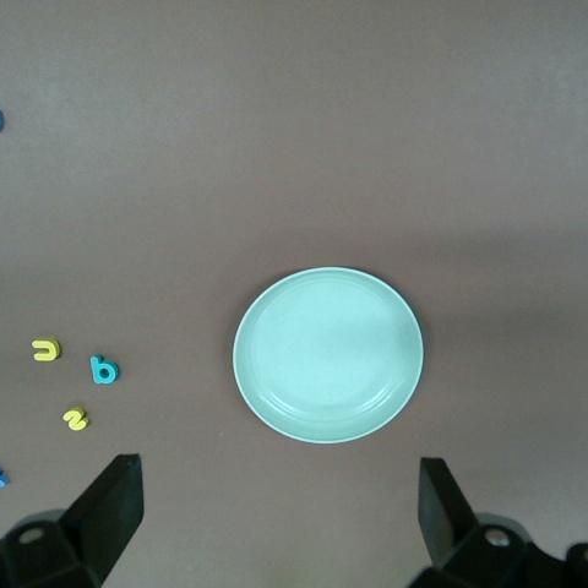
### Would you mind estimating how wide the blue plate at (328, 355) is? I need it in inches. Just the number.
7.8

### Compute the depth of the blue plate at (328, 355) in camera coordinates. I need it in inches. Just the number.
20.4

